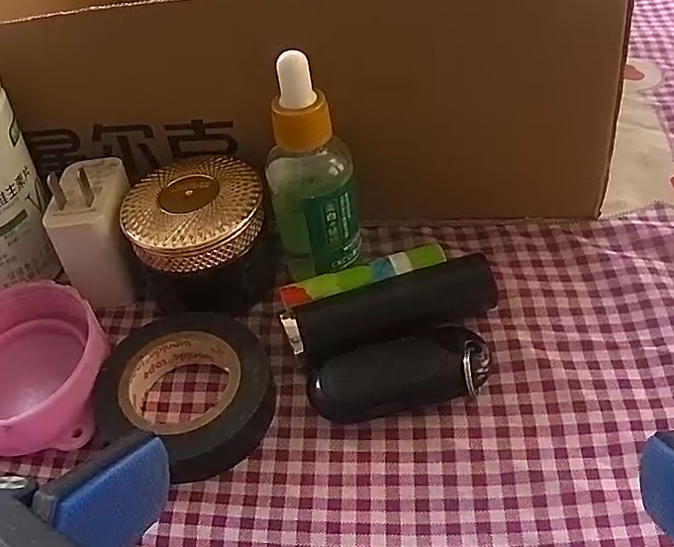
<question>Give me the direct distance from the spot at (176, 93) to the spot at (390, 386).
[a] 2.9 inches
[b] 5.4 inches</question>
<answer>[b] 5.4 inches</answer>
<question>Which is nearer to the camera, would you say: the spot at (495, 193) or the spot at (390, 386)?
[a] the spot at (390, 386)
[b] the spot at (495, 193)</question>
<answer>[a] the spot at (390, 386)</answer>
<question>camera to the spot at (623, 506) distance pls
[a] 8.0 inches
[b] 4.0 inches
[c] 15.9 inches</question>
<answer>[a] 8.0 inches</answer>
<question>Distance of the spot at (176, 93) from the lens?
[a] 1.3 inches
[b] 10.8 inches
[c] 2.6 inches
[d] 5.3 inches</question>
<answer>[b] 10.8 inches</answer>
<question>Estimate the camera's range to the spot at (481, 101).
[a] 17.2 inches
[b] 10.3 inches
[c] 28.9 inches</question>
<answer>[b] 10.3 inches</answer>
